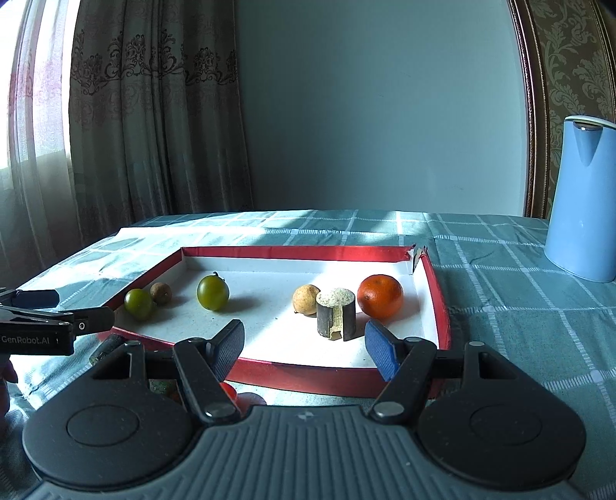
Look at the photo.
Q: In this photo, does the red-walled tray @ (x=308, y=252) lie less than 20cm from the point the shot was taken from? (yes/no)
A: no
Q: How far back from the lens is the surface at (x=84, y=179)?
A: 72.4cm or so.
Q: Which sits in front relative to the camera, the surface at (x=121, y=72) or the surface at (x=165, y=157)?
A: The surface at (x=121, y=72) is closest.
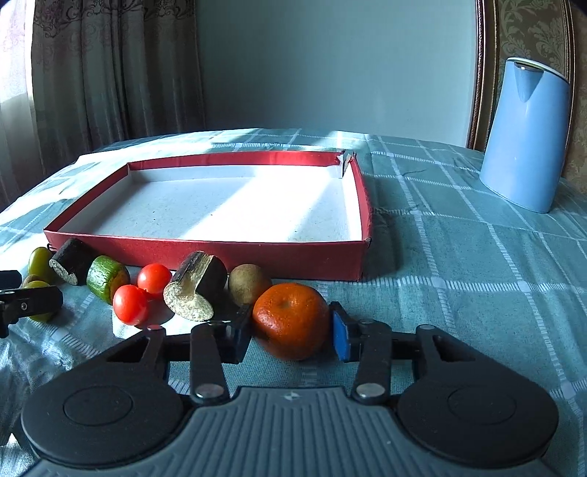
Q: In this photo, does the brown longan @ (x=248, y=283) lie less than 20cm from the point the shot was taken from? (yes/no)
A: yes
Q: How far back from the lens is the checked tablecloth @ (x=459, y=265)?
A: 20.0cm or so.
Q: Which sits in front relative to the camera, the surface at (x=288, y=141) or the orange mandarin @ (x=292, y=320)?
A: The orange mandarin @ (x=292, y=320) is closest.
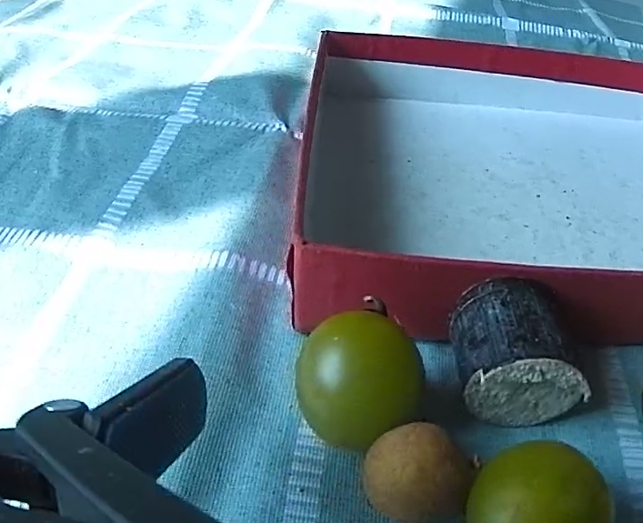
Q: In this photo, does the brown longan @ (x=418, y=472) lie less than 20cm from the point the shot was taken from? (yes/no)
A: yes
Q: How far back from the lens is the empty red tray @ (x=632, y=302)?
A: 19.4cm or so.
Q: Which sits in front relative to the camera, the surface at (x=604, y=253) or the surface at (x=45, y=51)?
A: The surface at (x=604, y=253) is closest.
